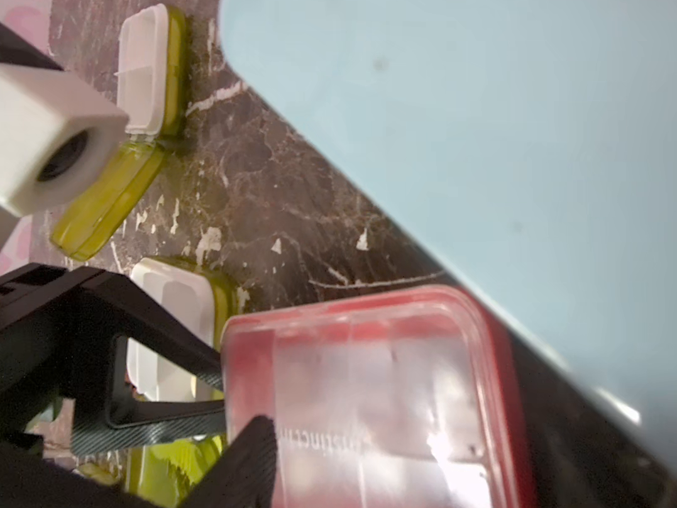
The straight-line distance between the gripper tips and the pink rectangular plastic pillbox near (x=433, y=483) is 1.1 cm.
